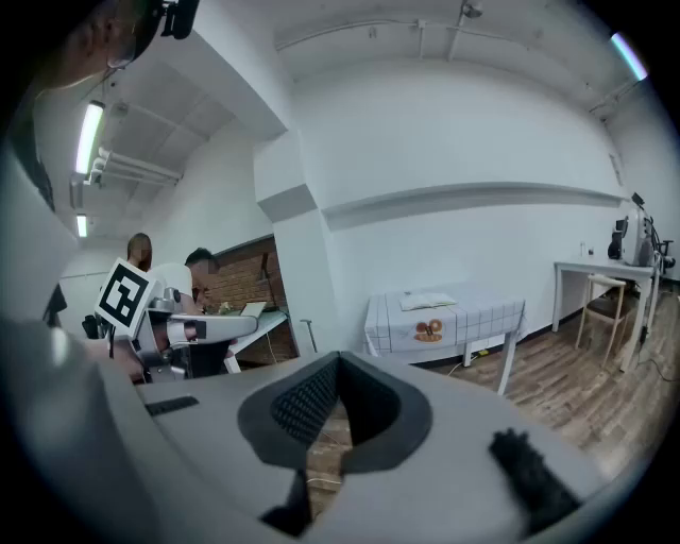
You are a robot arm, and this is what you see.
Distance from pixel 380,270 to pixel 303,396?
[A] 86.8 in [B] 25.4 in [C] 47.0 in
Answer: [C]
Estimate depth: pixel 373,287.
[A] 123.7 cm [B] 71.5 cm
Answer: [A]
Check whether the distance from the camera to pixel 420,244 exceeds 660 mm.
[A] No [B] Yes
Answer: [B]
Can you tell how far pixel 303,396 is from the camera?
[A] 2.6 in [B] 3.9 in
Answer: [A]
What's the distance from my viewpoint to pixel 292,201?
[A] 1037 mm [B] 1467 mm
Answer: [A]
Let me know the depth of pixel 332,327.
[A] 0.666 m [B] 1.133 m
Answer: [B]
